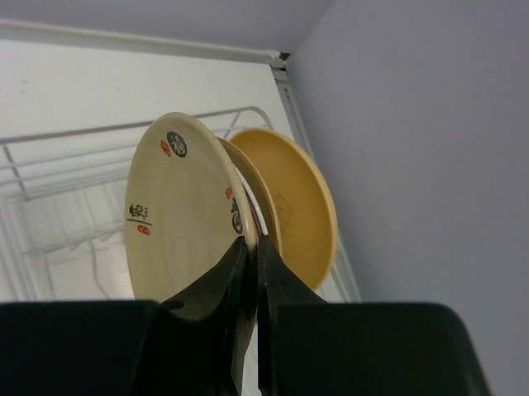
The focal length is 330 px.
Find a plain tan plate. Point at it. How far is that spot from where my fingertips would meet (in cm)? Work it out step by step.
Where the fingertips would meet: at (254, 242), depth ≈ 14.9 cm
Plain tan plate: at (302, 198), depth ≈ 31.8 cm
Ahead = object depth − fingertip depth = 31.8 − 14.9 = 16.9 cm
Right of the fingertips ≈ 4.0 cm
Down from the fingertips ≈ -2.1 cm
Distance = √(ahead² + right² + down²) = √(16.9² + 4.0² + (-2.1)²) = 17.5 cm
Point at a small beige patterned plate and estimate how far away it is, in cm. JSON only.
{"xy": [178, 206], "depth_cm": 20.9}
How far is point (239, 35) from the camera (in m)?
0.567
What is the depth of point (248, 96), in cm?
57.1
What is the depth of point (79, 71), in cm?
43.4
